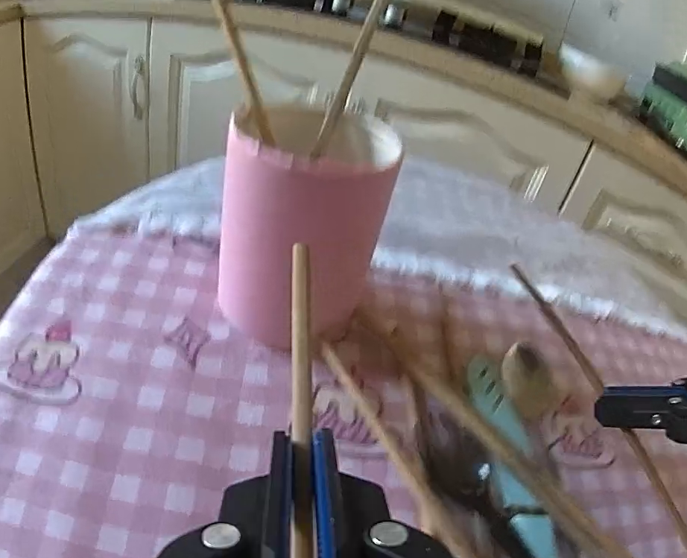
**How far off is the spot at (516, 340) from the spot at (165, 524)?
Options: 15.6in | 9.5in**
9.5in

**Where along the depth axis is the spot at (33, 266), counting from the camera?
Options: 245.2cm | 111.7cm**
111.7cm

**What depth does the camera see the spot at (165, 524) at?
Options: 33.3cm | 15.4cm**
15.4cm

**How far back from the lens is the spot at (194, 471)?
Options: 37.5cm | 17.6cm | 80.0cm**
17.6cm

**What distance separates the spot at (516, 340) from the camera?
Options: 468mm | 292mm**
292mm

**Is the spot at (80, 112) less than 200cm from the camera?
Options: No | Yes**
Yes

